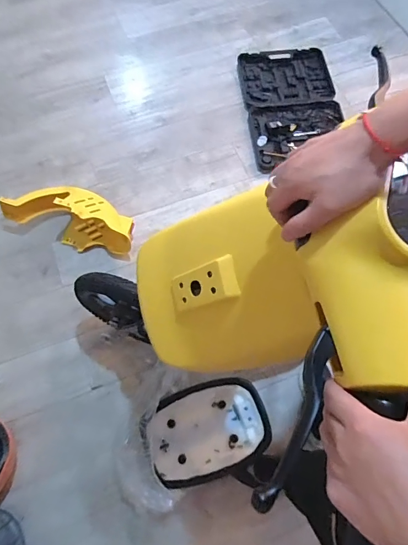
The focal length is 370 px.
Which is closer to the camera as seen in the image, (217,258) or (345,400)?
(345,400)

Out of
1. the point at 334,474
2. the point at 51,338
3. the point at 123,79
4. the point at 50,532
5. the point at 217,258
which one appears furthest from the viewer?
the point at 123,79

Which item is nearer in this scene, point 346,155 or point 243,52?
point 346,155

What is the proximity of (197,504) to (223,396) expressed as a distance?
12.02 inches

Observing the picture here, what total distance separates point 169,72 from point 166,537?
1.825 meters

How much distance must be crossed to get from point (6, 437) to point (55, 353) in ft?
0.911

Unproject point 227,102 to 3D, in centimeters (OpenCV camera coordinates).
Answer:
(10.6, -77.4, 168.2)

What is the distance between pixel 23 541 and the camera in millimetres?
1025

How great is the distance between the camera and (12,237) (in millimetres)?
1392

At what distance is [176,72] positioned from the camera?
1.734m

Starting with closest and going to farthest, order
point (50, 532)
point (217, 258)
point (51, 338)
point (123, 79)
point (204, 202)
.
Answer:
point (217, 258) → point (50, 532) → point (51, 338) → point (204, 202) → point (123, 79)

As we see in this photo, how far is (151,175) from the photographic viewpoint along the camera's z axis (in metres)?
1.504

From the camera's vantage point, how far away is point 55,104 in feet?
5.242

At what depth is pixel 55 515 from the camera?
107.9cm

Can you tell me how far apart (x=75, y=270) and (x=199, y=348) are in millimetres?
900

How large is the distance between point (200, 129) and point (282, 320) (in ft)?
4.390

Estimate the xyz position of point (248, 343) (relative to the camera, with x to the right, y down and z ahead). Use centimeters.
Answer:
(6.6, 10.6, 55.2)

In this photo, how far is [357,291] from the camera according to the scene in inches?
13.02

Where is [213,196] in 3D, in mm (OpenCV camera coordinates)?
(39, -308, 1498)

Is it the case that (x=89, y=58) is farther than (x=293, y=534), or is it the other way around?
(x=89, y=58)

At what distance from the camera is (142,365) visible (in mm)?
1250

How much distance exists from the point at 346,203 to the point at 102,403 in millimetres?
1087

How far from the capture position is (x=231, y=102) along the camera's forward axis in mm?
1677
